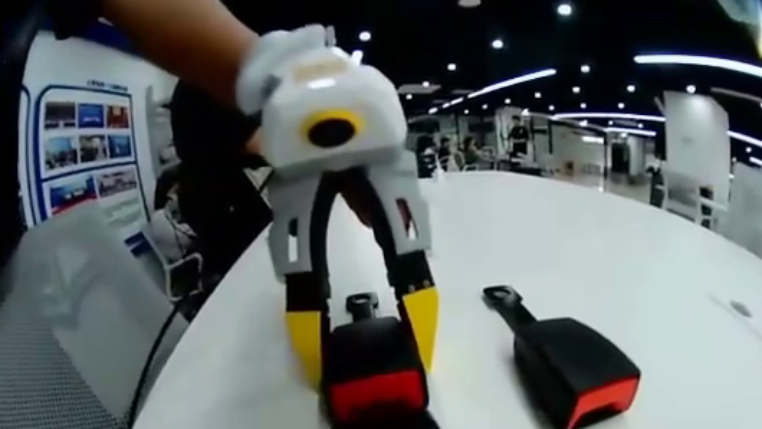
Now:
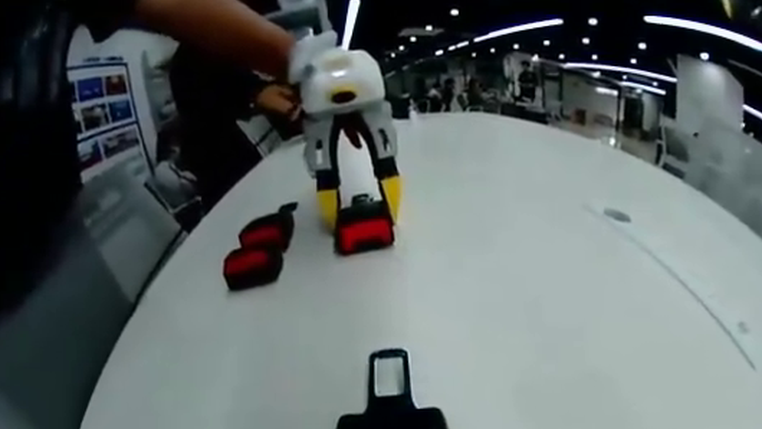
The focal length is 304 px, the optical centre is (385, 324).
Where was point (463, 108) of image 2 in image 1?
[460, 168]
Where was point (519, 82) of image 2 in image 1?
[511, 138]
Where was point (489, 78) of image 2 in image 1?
[480, 136]
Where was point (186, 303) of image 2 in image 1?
out of view
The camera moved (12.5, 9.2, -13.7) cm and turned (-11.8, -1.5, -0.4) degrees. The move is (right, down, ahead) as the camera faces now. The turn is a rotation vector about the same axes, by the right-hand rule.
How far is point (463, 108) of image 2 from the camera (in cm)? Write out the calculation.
In image 1: (460, 168)
Lens distortion: too large to triangulate
Depth by eye ≈ 473.4 cm
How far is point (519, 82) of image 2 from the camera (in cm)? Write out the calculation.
In image 1: (511, 138)
Lens distortion: too large to triangulate
Depth by eye ≈ 394.8 cm
